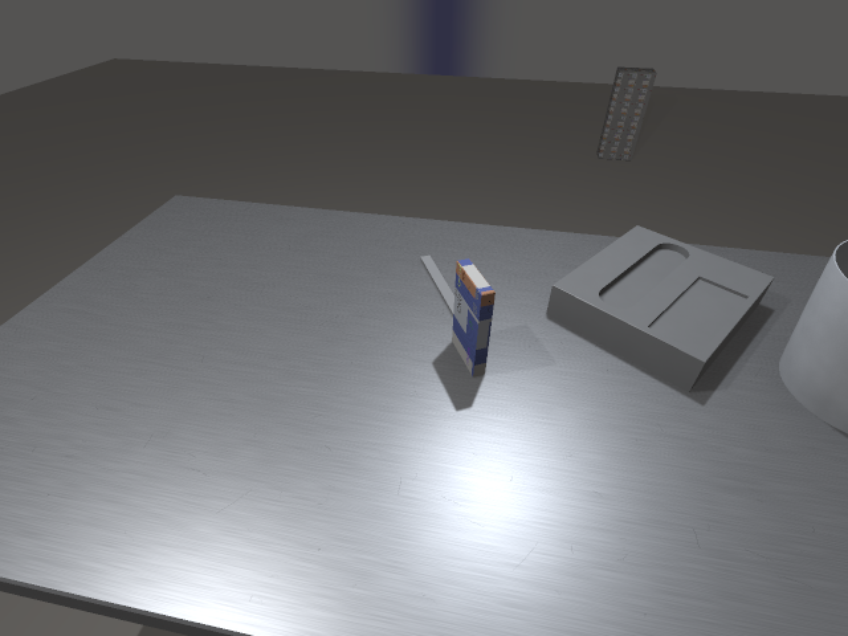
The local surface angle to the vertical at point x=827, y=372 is 6 degrees.
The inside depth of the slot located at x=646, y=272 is 0.3 inches.
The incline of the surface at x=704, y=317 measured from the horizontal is 0 degrees.
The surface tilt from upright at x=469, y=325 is 0 degrees.
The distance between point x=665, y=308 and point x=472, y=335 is 8.1 inches.
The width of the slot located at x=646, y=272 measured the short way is 1.5 inches.
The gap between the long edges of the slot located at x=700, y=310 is 2.0 inches.
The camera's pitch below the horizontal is 40 degrees.
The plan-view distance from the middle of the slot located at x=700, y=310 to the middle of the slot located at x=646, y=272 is 2.9 inches.
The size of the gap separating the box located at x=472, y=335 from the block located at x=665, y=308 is 4.1 inches.
